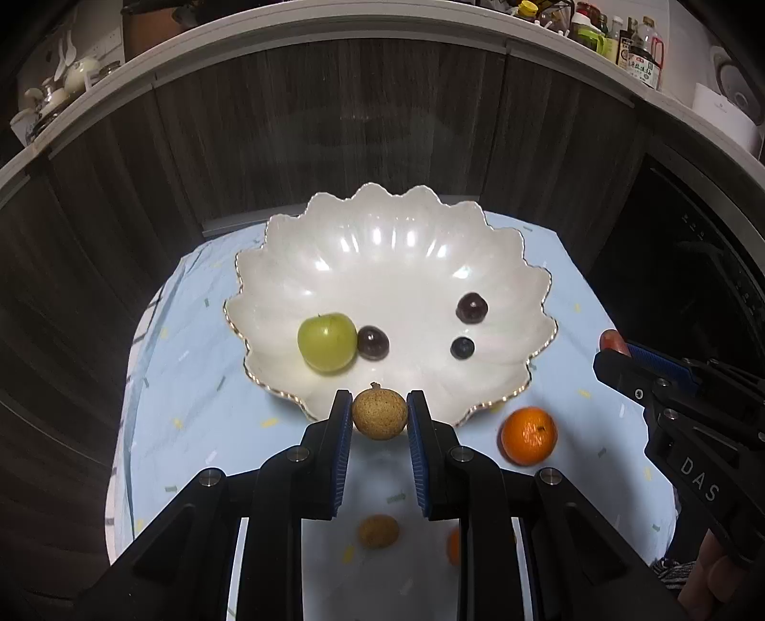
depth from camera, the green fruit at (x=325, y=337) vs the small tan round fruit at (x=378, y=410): farther
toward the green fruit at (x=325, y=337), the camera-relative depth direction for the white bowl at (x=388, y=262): closer
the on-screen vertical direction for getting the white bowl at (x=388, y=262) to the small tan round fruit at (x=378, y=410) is down
